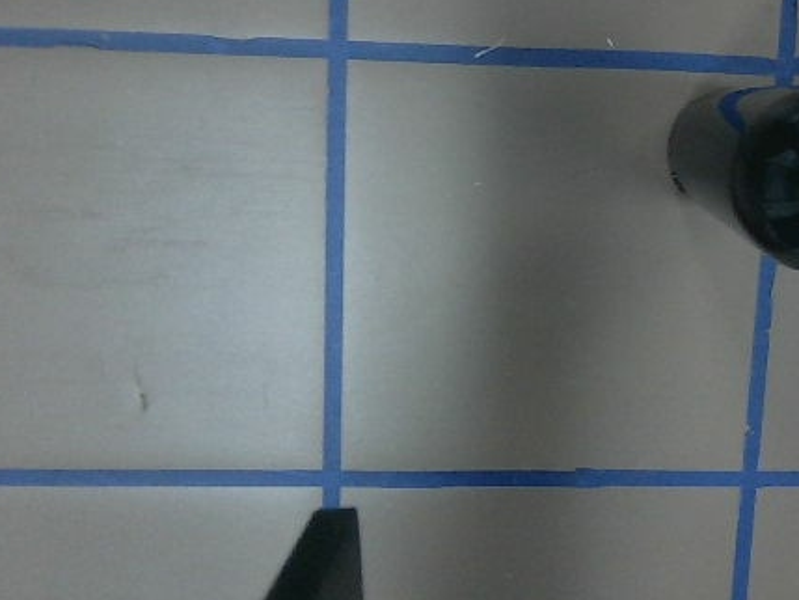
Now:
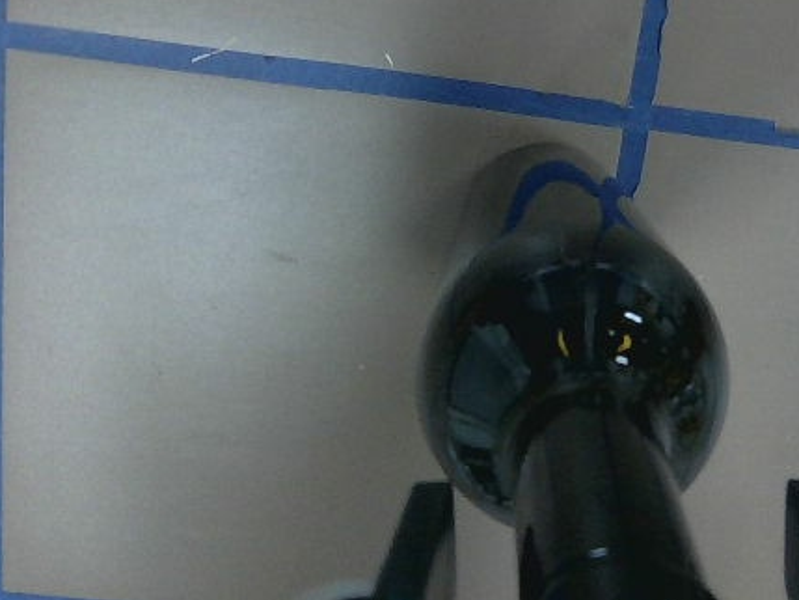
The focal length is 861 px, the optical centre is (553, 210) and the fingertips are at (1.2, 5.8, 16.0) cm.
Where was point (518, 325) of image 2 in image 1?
[798, 145]
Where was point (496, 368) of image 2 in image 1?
[788, 169]
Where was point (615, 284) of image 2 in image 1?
out of view
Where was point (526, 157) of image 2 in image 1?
[712, 96]
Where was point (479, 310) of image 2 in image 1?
[764, 150]
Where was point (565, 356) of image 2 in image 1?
out of view
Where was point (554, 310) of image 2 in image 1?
out of view
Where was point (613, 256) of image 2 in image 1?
out of view
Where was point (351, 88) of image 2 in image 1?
[584, 65]
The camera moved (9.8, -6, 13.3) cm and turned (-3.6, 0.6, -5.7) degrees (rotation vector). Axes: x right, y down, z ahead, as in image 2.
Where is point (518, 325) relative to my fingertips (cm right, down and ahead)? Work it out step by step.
Match in image 1: (798, 145)
Lens distortion: small
Without the rotation = (798, 145) rotated by (3.6, -0.6, 5.7) degrees = (798, 115)
Shift in x = 798 - 518 = 280 px
Pixels from centre = 798 - 553 = 245 px
Depth = (focal length * move right - pixels from centre * move ahead) / shift = (861 * 9.8 - 245 * 13.3) / 280 = (8437.8 - 3258.5) / 280 = 5179.3 / 280 = 18.5 cm
Right of the camera = (x - centre x) * depth / focal length = (518 - 553) * 18.5 / 861 = -0.8 cm
Down from the camera = (y - centre y) * depth / focal length = (325 - 210) * 18.5 / 861 = 2.5 cm
Offset = (right, down, depth) - fingertips = (-0.8, 2.5, 18.5) - (1.2, 5.8, 16.0) = (-2.0, -3.3, 2.5) cm
Would the fingertips close on that exact spot? no
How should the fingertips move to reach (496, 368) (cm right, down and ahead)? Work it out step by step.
Match in image 1: (788, 169)
Lens distortion: small
Without the rotation = (788, 169) rotated by (3.6, -0.6, 5.7) degrees = (785, 138)
Shift in x = 785 - 496 = 289 px
Pixels from centre = 785 - 553 = 232 px
Depth = (focal length * move right - pixels from centre * move ahead) / shift = (861 * 9.8 - 232 * 13.3) / 289 = (8437.8 - 3085.6) / 289 = 5352.2 / 289 = 18.5 cm
Right of the camera = (x - centre x) * depth / focal length = (496 - 553) * 18.5 / 861 = -1.2 cm
Down from the camera = (y - centre y) * depth / focal length = (368 - 210) * 18.5 / 861 = 3.4 cm
Offset = (right, down, depth) - fingertips = (-1.2, 3.4, 18.5) - (1.2, 5.8, 16.0) = (-2.4, -2.4, 2.5) cm
Would the fingertips close on that exact spot? no
